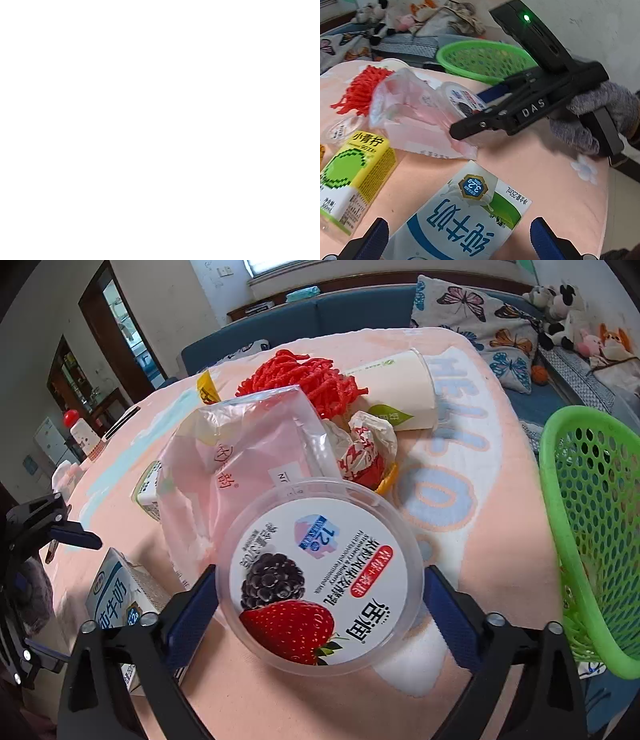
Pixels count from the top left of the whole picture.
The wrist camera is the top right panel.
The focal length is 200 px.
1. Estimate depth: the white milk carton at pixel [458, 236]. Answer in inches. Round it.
Roughly 4 inches.
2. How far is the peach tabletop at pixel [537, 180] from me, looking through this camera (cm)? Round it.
Roughly 21 centimetres.
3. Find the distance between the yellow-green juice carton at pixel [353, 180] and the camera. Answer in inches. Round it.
Roughly 5 inches.
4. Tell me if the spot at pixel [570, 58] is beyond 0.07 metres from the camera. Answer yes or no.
Yes.
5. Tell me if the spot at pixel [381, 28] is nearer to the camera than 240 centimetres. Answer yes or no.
Yes.
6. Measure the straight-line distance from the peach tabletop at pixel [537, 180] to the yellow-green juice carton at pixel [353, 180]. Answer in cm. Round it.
Roughly 19 centimetres.
